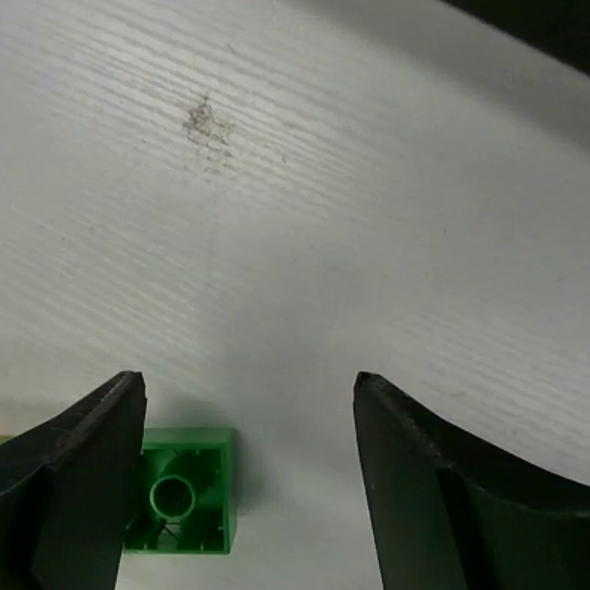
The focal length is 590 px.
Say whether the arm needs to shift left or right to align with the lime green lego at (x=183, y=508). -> left
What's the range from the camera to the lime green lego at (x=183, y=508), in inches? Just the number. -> 6.6
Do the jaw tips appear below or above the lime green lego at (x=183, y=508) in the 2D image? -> above
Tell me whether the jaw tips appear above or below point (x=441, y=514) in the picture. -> above
